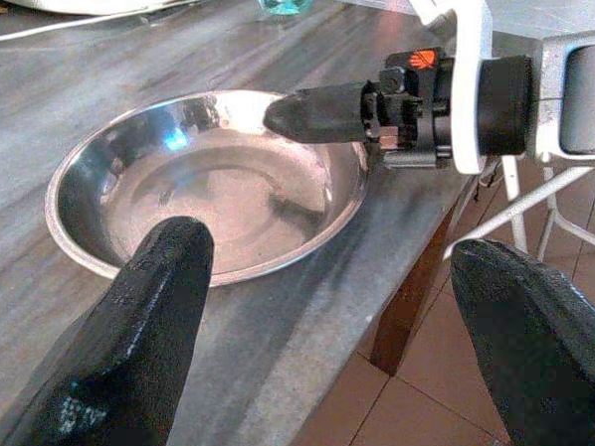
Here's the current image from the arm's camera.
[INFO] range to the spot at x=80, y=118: 28.8 cm
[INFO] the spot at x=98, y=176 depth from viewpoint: 22.7 cm
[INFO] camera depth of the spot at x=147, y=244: 8.2 cm
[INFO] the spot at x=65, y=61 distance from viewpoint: 35.8 cm
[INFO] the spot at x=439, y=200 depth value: 22.1 cm
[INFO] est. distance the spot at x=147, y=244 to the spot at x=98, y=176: 16.9 cm
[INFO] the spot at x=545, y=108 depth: 15.5 cm
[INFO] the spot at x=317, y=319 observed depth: 17.3 cm
